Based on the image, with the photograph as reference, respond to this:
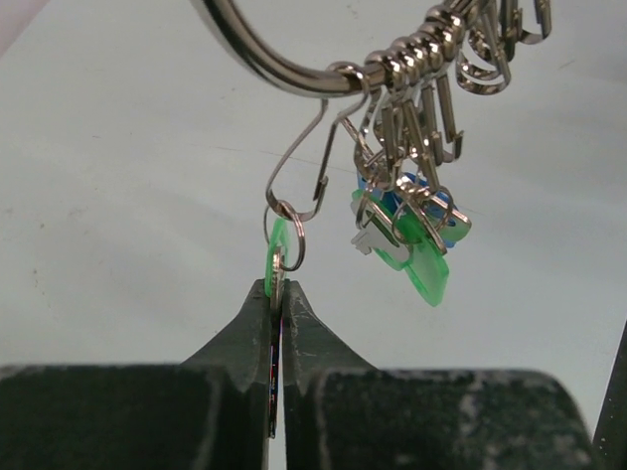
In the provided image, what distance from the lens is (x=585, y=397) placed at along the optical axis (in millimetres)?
255

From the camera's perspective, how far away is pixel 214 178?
373mm

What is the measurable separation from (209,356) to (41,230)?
1.282 feet

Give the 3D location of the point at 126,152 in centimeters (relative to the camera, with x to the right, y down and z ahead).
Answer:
(-18.4, -8.1, 40.8)

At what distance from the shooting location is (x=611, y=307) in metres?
0.273

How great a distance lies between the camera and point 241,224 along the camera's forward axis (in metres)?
0.348

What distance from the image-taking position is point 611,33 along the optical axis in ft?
1.162

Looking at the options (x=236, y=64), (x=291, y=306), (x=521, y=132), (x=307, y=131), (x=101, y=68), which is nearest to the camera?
(x=291, y=306)

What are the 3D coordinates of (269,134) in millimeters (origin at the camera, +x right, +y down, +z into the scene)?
(-40, -90, 381)

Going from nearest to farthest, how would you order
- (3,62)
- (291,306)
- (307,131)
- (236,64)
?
(291,306) < (307,131) < (236,64) < (3,62)

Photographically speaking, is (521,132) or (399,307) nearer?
(399,307)

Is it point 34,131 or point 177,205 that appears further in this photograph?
point 34,131

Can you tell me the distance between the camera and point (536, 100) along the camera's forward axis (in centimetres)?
34.3

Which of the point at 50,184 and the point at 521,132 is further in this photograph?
the point at 50,184

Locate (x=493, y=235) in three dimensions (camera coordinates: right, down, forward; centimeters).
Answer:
(12.4, 0.0, 30.5)

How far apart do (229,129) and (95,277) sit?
0.177 meters

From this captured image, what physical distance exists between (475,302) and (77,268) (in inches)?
12.77

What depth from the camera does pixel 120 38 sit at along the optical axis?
1.591ft

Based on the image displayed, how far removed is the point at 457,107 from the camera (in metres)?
0.354

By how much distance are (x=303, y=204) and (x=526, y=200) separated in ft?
0.529

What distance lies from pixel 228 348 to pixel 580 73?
0.373 meters

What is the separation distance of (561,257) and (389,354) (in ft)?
0.426

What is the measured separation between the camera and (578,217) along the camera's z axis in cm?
29.9
